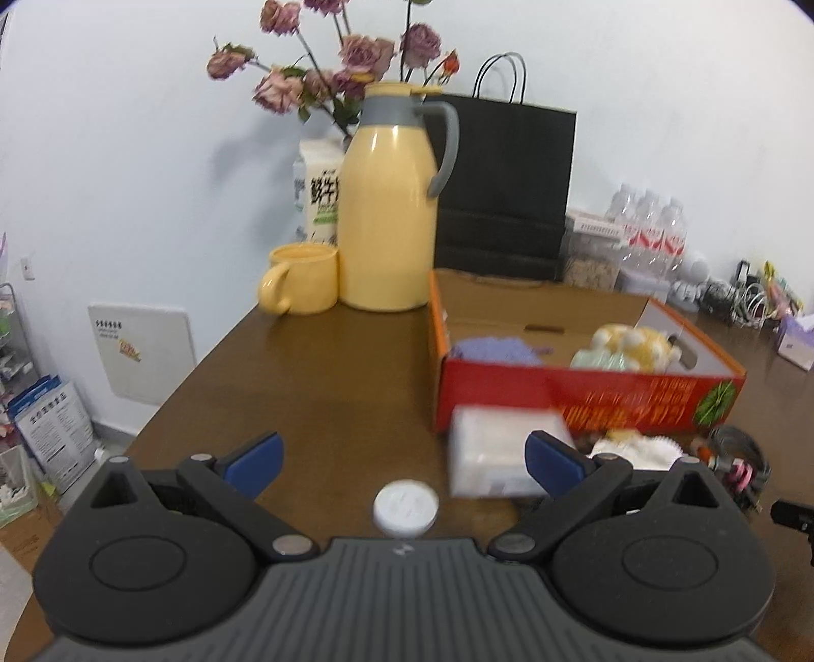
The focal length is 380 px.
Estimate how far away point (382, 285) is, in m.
0.505
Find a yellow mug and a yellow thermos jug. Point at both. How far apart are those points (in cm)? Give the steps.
Yellow mug: pixel (300, 283), depth ≈ 48.4 cm
Yellow thermos jug: pixel (391, 182), depth ≈ 44.8 cm
Difference in the image plane ≈ 17.2 cm
Depth difference = 48.4 - 44.8 = 3.6 cm
Straight-line distance = sqrt(difference in the image plane^2 + depth difference^2) = sqrt(17.2^2 + 3.6^2) = 17.6 cm
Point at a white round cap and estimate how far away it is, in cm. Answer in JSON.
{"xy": [405, 506], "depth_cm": 22.9}
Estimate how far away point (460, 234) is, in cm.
61.4
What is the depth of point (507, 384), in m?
0.274
